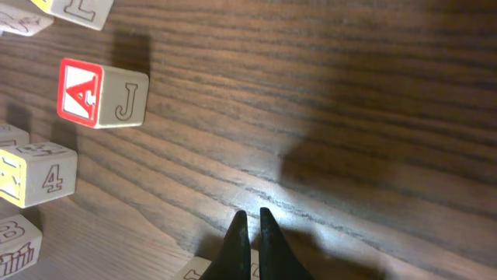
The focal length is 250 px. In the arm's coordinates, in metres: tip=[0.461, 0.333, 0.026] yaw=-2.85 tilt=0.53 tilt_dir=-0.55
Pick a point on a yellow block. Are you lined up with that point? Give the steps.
Yellow block: pixel (12, 163)
Spot straight below the gripper: (268, 208)
Error right in the image ≈ -0.146 m
Error up in the image ≈ 0.018 m
Image right, in the arm's axes = (cos(yaw), sin(yaw)) = (cos(-2.85), sin(-2.85)) = (-0.958, -0.287)
Image up, in the arm's axes = (-sin(yaw), cos(yaw)) = (0.287, -0.958)
Move = error right × image right + error up × image up = -0.146 × (-0.958, -0.287) + 0.018 × (0.287, -0.958) = (0.145, 0.025) m
Target = tip + move = (0.461, 0.333) + (0.145, 0.025) = (0.606, 0.358) m
Distance to move = √(0.145² + 0.025²) = 0.147 m
Lined up (within 0.02 m)? 0.147 ≥ 0.02, so no
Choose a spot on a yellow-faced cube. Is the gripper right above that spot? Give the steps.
Yellow-faced cube: pixel (39, 166)
Spot straight below the gripper: (268, 208)
Error right in the image ≈ -0.134 m
Error up in the image ≈ 0.016 m
Image right, in the arm's axes = (cos(yaw), sin(yaw)) = (cos(-2.85), sin(-2.85)) = (-0.958, -0.287)
Image up, in the arm's axes = (-sin(yaw), cos(yaw)) = (0.287, -0.958)
Move = error right × image right + error up × image up = -0.134 × (-0.958, -0.287) + 0.016 × (0.287, -0.958) = (0.133, 0.023) m
Target = tip + move = (0.461, 0.333) + (0.133, 0.023) = (0.594, 0.356) m
Distance to move = √(0.133² + 0.023²) = 0.135 m
Lined up (within 0.02 m)? 0.135 ≥ 0.02, so no
